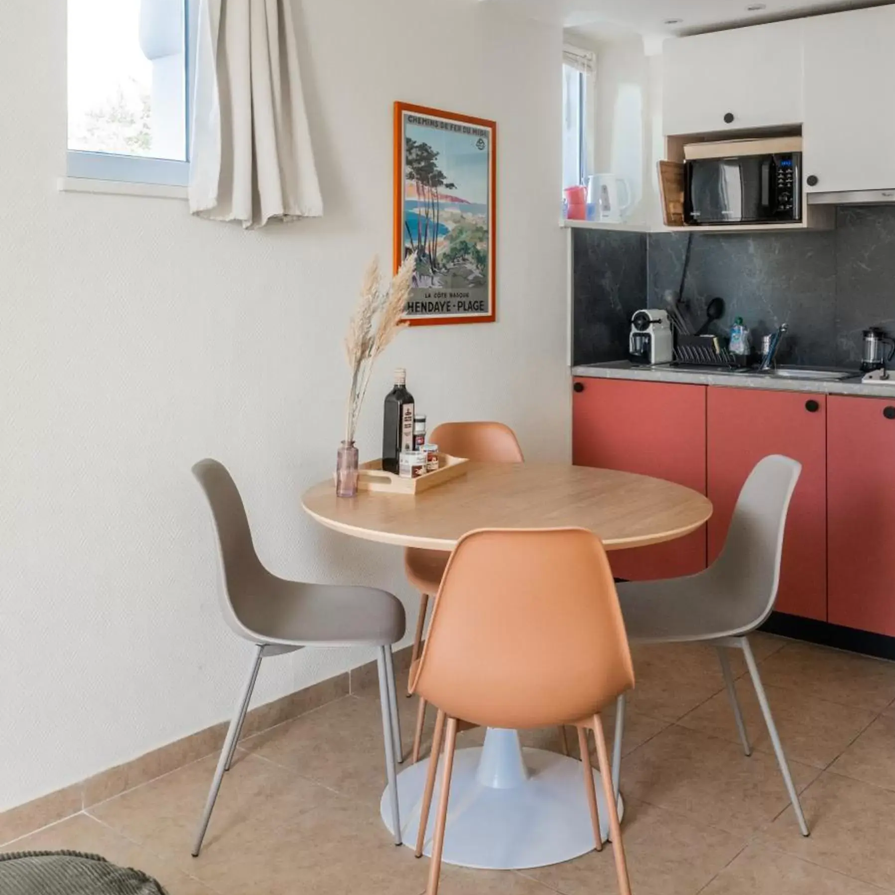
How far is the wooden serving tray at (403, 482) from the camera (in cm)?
275.2
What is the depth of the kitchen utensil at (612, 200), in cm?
470.7
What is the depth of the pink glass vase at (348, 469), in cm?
272.3
